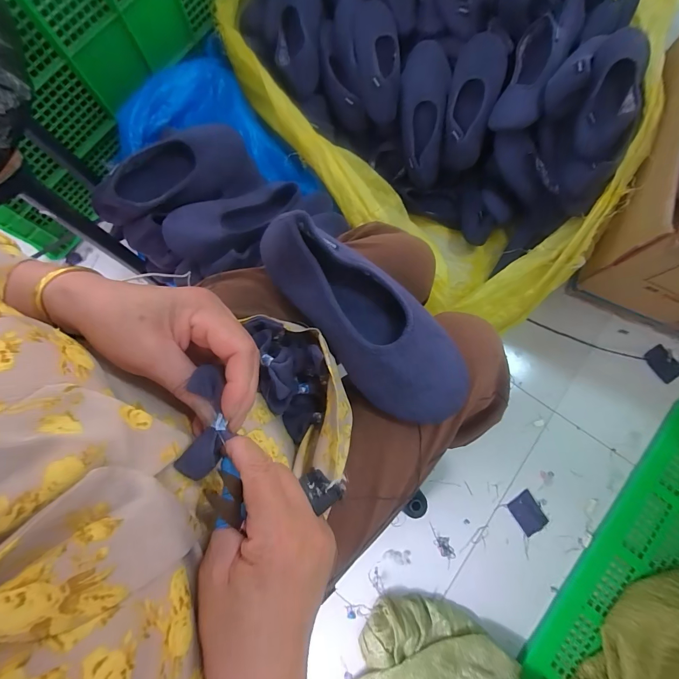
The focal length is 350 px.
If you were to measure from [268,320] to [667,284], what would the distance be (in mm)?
798

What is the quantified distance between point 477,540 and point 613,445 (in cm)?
38.5

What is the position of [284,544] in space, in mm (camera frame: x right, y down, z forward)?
(-28, 104, 177)

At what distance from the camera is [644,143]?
0.696 m

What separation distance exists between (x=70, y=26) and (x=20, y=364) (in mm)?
851

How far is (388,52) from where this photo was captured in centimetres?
78.0

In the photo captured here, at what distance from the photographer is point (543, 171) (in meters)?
0.826

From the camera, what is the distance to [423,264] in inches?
16.24

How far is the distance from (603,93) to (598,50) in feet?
0.291

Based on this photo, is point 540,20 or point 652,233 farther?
point 540,20

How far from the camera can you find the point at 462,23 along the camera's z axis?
2.611ft

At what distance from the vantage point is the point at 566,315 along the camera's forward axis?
93.5 centimetres

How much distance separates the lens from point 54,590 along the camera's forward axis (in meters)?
0.135

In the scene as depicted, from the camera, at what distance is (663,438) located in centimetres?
80.3

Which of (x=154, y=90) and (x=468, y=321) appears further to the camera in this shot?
(x=154, y=90)

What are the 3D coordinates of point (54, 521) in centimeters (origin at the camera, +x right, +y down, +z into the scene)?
(-12.0, 7.7, 14.8)

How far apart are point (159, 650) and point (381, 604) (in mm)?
723

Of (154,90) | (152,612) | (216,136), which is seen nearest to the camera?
(152,612)

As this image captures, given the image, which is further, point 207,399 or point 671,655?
point 671,655

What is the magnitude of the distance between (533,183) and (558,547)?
838 mm

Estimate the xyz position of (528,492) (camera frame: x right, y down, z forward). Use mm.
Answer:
(425, 344, 783)

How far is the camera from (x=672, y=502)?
30.06 inches

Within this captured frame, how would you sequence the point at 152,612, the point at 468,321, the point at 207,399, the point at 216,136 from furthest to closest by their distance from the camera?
1. the point at 216,136
2. the point at 468,321
3. the point at 207,399
4. the point at 152,612
